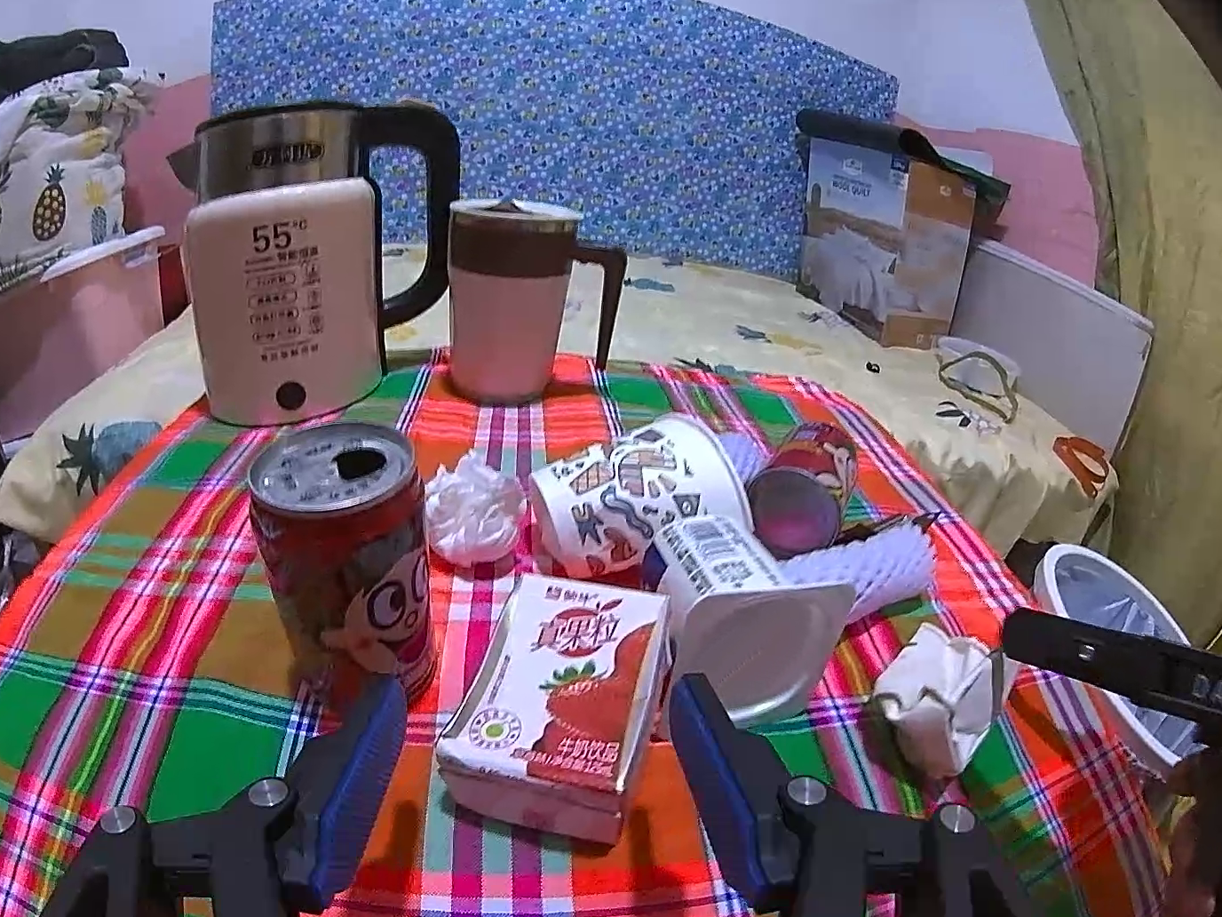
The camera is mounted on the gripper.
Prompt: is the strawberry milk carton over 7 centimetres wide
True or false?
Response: False.

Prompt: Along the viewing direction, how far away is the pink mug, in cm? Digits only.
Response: 30.4

